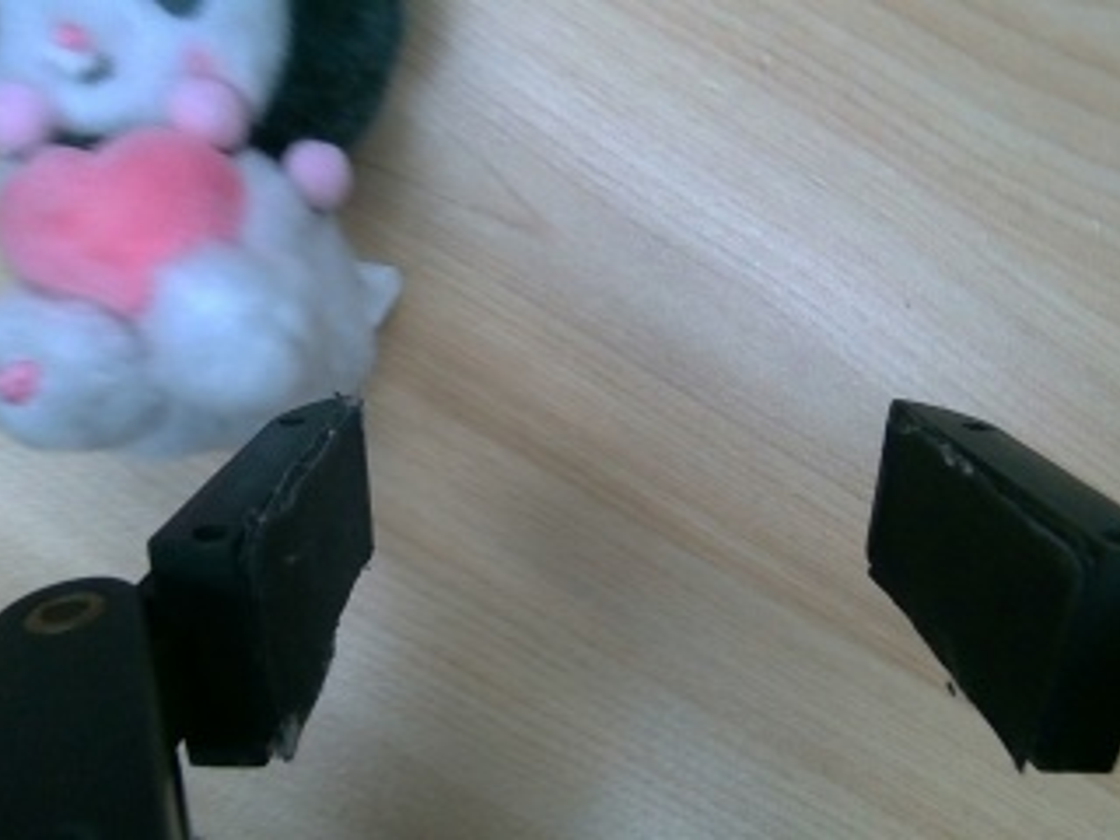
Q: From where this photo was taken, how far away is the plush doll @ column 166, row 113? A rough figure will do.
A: 4 inches
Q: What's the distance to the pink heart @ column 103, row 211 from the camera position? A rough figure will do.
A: 4 inches
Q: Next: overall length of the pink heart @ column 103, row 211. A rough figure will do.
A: 1 inch
